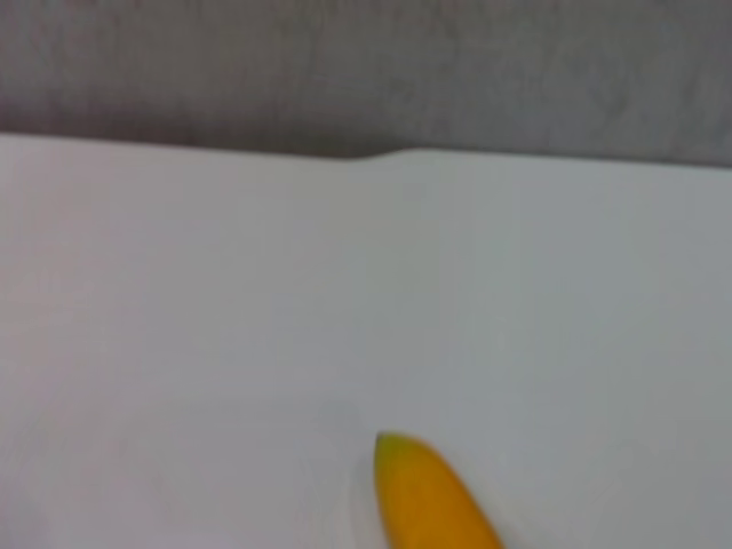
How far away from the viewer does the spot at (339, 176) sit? 473 mm.
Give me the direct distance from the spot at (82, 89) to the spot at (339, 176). 212 mm.
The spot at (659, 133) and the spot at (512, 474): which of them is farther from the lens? The spot at (659, 133).
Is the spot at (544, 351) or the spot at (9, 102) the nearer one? The spot at (544, 351).
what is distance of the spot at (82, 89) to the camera 523 mm.
